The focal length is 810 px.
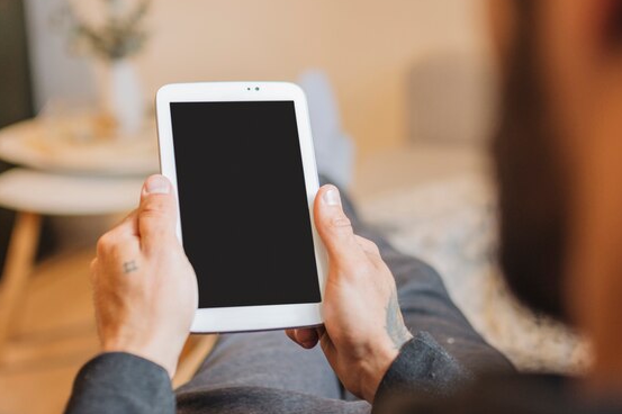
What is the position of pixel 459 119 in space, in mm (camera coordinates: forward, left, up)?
(2675, -489, 287)

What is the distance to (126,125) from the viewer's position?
2029 millimetres

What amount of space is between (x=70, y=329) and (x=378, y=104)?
1.36m

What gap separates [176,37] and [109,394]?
7.62ft

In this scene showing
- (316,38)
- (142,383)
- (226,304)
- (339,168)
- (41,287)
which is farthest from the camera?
(316,38)

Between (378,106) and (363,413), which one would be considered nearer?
(363,413)

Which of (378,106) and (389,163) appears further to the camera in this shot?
(378,106)

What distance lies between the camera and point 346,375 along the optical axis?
63cm

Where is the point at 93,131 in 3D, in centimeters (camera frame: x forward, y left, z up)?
(204, 55, 19)

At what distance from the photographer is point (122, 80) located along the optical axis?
2032 millimetres

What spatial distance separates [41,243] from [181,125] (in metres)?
1.97

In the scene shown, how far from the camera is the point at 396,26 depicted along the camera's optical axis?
9.32ft

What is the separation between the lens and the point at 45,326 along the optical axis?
2.12m

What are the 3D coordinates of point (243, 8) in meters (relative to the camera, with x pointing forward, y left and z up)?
(2.73, 0.23, 0.67)

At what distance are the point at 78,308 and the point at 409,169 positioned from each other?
0.99m

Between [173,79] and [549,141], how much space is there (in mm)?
2501

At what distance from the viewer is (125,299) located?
0.55 meters

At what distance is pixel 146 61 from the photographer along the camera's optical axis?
8.77 ft

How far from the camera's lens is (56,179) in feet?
6.23

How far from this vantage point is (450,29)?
278 cm

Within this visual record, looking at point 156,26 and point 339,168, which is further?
point 156,26

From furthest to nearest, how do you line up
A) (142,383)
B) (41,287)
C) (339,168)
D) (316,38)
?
(316,38) → (41,287) → (339,168) → (142,383)

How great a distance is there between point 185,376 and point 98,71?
1.81 metres
